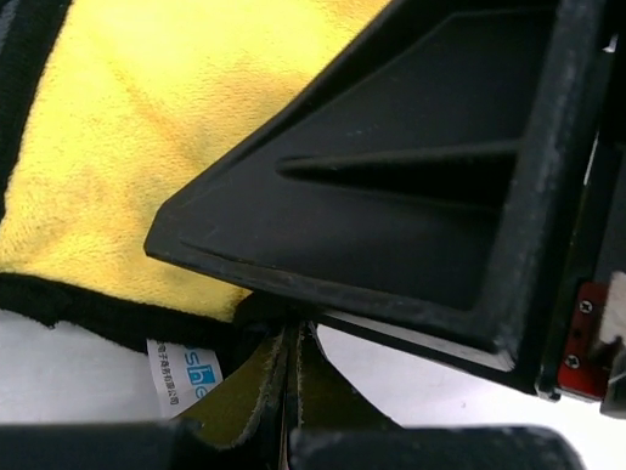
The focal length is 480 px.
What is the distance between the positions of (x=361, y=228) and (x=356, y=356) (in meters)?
0.10

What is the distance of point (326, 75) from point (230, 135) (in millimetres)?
63

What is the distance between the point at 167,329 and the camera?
0.14 metres

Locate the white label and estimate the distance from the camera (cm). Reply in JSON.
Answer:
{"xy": [180, 377], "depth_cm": 13.7}

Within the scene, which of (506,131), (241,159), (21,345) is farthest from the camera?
(21,345)

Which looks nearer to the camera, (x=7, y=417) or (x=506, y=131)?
(x=506, y=131)

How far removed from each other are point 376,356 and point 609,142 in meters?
0.11

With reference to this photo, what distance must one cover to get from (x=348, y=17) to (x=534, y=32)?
109 mm

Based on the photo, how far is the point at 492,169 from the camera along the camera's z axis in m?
0.07

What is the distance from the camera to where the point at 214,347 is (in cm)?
14.2

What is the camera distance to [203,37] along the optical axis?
0.15m

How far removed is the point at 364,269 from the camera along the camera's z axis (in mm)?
76

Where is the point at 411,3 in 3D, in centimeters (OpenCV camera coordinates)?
(1.7, -4.0, 8.1)

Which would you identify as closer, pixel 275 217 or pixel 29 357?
pixel 275 217

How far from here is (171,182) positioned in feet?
0.45

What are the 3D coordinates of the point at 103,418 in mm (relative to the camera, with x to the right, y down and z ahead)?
(-58, 51, 130)

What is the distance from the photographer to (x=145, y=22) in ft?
0.46

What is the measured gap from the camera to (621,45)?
8.0 centimetres
